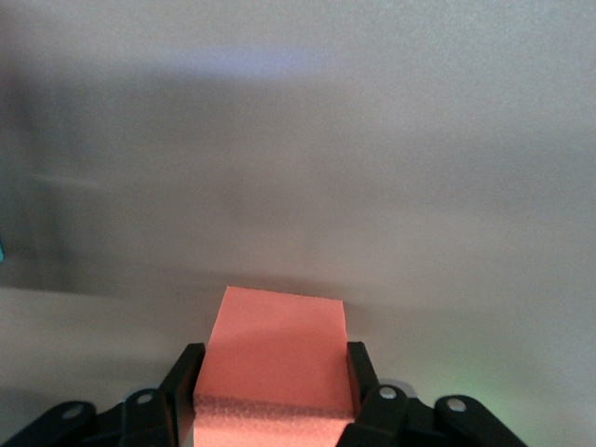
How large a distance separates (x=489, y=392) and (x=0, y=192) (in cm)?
27.0

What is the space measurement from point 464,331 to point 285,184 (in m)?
0.121

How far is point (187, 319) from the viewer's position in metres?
0.188

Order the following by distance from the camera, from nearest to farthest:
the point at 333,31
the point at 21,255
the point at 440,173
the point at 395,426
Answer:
the point at 395,426, the point at 333,31, the point at 440,173, the point at 21,255

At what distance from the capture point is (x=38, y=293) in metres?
0.184

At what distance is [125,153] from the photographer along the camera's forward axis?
0.487 feet

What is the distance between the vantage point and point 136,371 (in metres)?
0.207

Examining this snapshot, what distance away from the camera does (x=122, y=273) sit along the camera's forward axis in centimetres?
17.6

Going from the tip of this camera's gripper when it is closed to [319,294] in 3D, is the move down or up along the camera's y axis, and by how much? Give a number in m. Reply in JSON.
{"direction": "up", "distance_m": 0.025}

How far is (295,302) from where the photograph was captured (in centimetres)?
17.3

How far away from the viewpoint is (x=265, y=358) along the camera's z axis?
14.3 centimetres

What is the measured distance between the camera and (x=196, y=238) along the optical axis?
166 mm

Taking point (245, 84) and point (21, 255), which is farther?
point (21, 255)

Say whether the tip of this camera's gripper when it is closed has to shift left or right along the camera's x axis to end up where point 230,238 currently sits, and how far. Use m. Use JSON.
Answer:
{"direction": "left", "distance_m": 0.021}

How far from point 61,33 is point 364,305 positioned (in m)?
0.169

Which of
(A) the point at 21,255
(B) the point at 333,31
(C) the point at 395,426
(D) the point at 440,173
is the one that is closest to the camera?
(C) the point at 395,426

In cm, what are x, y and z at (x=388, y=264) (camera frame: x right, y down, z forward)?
(4.1, 1.8, 16.8)

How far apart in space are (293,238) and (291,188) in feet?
0.079

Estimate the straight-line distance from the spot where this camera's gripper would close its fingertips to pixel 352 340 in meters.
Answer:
0.047

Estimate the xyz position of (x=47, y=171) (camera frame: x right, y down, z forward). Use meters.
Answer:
(-0.108, -0.023, 0.153)

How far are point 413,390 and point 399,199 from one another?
0.397 ft

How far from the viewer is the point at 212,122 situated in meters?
0.141

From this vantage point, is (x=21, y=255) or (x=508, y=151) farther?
(x=21, y=255)

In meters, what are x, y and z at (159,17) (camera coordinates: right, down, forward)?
(-0.049, -0.073, 0.125)

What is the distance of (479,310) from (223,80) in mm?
159

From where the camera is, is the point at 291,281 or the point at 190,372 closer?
the point at 190,372

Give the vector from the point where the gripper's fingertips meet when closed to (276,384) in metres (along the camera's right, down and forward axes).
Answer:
(0.002, -0.001, -0.031)
